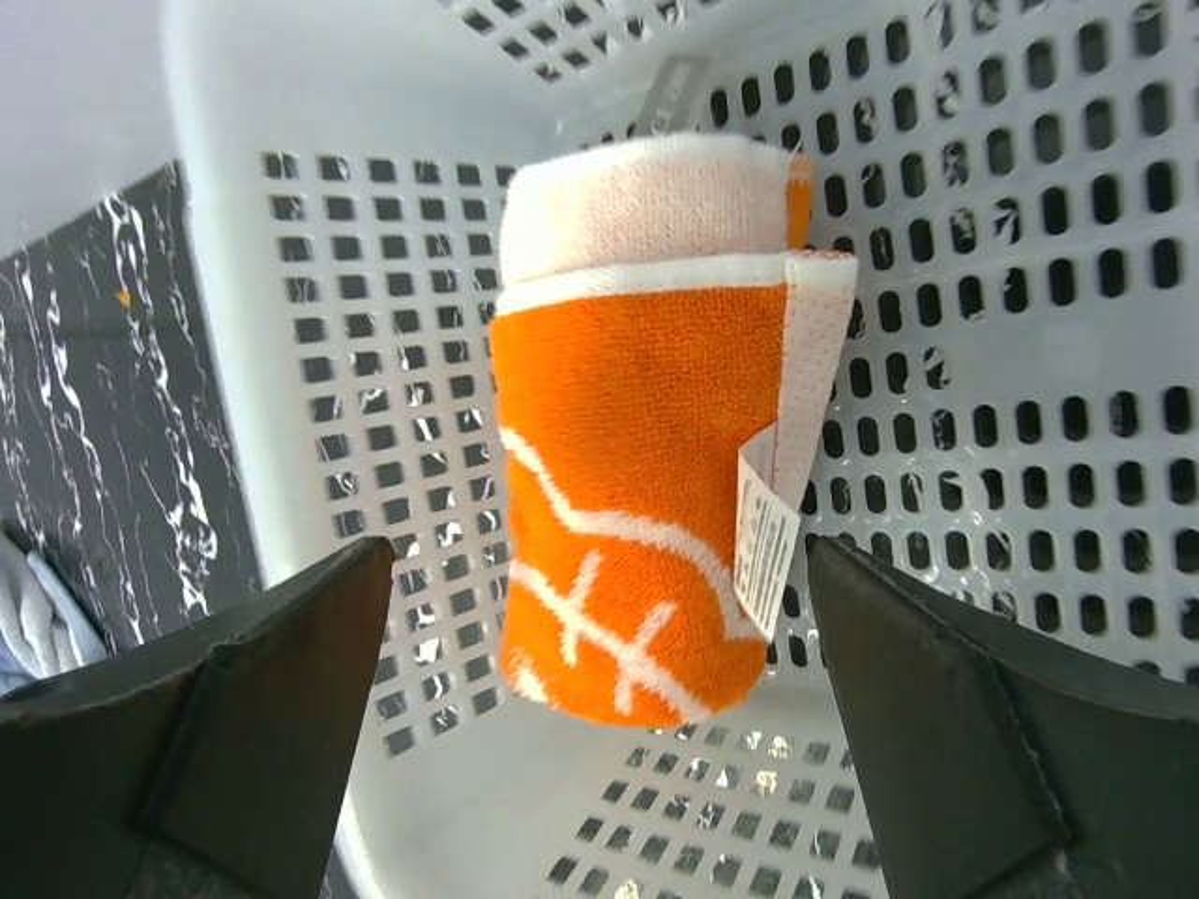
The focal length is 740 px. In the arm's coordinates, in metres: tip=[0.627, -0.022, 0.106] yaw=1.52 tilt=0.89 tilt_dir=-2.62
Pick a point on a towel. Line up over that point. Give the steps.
Towel: at (639, 328)
Where the gripper would land: (649, 531)
Offset right in the image ~ -0.001 m
Offset up in the image ~ 0.045 m
Image right, in the arm's axes = (cos(yaw), sin(yaw)) = (cos(1.52), sin(1.52)) = (0.051, 0.999)
Image up, in the arm's axes = (-sin(yaw), cos(yaw)) = (-0.999, 0.051)
Move = offset right * image right + offset up * image up = -0.001 * (0.051, 0.999) + 0.045 * (-0.999, 0.051) = (-0.045, 0.001) m
New position = tip + move = (0.627, -0.022) + (-0.045, 0.001) = (0.582, -0.021) m
Distance to move = sqrt((-0.045)**2 + 0.001**2) = 0.045 m
Lined up before the move (within 0.02 m)? 0.045 >= 0.02, so no
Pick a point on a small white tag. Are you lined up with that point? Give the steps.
Small white tag: at (769, 523)
Where the gripper would land: (649, 531)
Offset right in the image ~ 0.026 m
Offset up in the image ~ 0.004 m
Image right, in the arm's axes = (cos(yaw), sin(yaw)) = (cos(1.52), sin(1.52)) = (0.051, 0.999)
Image up, in the arm's axes = (-sin(yaw), cos(yaw)) = (-0.999, 0.051)
Move = offset right * image right + offset up * image up = 0.026 * (0.051, 0.999) + 0.004 * (-0.999, 0.051) = (-0.003, 0.026) m
New position = tip + move = (0.627, -0.022) + (-0.003, 0.026) = (0.624, 0.004) m
Distance to move = sqrt((-0.003)**2 + 0.026**2) = 0.026 m
Lined up (within 0.02 m)? 0.026 >= 0.02, so no
